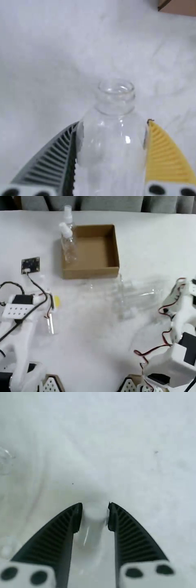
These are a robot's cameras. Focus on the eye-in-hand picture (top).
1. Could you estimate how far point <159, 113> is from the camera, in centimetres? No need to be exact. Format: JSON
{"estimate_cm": 17}
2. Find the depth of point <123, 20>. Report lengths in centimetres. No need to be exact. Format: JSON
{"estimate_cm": 16}
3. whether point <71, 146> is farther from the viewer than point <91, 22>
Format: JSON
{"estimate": false}
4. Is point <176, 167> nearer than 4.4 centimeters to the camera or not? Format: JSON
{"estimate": false}
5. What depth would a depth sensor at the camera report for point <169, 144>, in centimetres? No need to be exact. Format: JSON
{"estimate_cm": 10}
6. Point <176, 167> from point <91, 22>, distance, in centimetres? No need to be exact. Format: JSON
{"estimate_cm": 13}
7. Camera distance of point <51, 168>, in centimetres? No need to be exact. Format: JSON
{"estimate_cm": 9}
